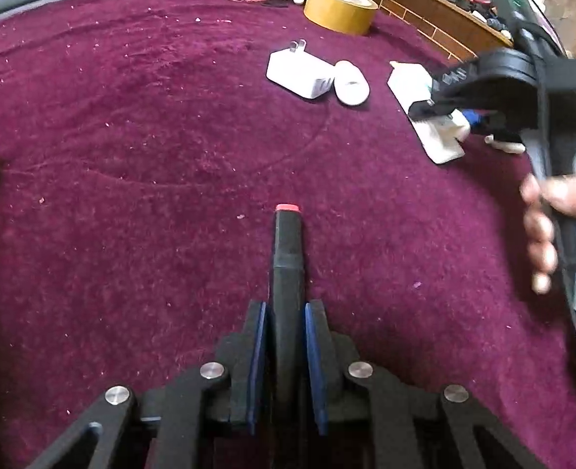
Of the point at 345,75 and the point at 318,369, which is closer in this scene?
the point at 318,369

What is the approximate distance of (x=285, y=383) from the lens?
0.102 meters

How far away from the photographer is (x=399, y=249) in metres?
0.166

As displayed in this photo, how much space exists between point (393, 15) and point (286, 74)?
3.898 ft

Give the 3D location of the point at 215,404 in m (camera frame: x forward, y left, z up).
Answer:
(0.066, 0.018, -0.042)

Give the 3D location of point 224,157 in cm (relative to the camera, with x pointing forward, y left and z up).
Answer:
(17.6, 3.7, 4.5)

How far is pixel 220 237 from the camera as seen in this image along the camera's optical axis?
14.5cm

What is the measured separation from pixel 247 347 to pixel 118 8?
1.547 feet

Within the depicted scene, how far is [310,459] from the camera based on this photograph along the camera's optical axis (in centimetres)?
9.6

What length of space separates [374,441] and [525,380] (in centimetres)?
15.8

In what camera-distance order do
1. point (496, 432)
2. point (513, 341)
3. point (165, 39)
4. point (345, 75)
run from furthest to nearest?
point (165, 39) > point (345, 75) > point (513, 341) > point (496, 432)

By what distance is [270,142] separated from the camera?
7.56 inches

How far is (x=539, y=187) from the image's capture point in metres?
0.137

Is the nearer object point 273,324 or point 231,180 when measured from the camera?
point 273,324

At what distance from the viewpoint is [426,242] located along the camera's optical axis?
0.572 feet

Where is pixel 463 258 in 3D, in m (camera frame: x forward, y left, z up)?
(0.174, -0.111, -0.016)

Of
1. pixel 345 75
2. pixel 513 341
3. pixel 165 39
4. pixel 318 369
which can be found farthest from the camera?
pixel 165 39

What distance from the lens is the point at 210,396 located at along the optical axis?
0.226 ft

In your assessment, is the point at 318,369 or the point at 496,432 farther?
the point at 318,369

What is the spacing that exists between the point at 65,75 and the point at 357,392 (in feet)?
1.013

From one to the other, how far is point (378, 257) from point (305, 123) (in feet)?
0.370

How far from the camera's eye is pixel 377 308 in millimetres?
142

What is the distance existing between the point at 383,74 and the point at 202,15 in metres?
0.238
